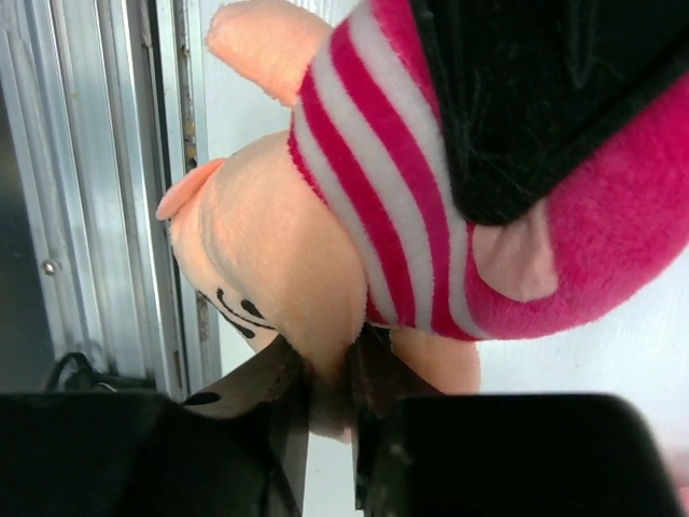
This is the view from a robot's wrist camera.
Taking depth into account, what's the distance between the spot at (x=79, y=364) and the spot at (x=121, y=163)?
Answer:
16 centimetres
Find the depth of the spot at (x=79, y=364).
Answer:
31 centimetres
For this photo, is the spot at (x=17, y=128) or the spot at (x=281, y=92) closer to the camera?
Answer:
the spot at (x=281, y=92)
